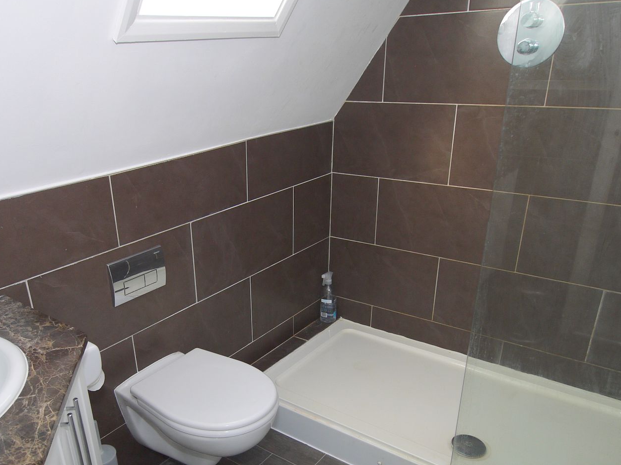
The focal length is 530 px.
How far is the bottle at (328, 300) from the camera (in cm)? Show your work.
Opposite edges: (328, 271), (328, 323)
Physical size ≈ 25.4 cm
Apparent size = 323 - 271 = 52 px
Distance = focal length · physical size / apparent size = 530 · 25.4 / 52 = 258.9 cm
